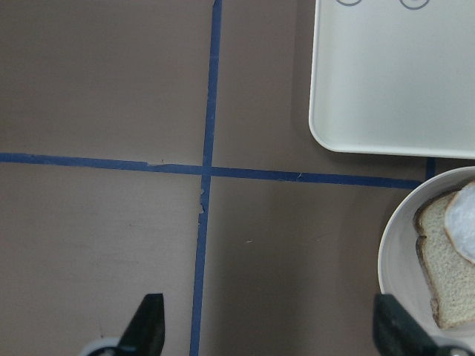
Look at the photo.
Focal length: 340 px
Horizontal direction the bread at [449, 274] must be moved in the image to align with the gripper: left.
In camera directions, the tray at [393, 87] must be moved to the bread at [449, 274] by 5.3 centimetres right, 19.6 centimetres down and 1.0 centimetres back.
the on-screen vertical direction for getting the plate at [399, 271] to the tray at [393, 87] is up
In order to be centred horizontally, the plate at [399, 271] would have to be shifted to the left.
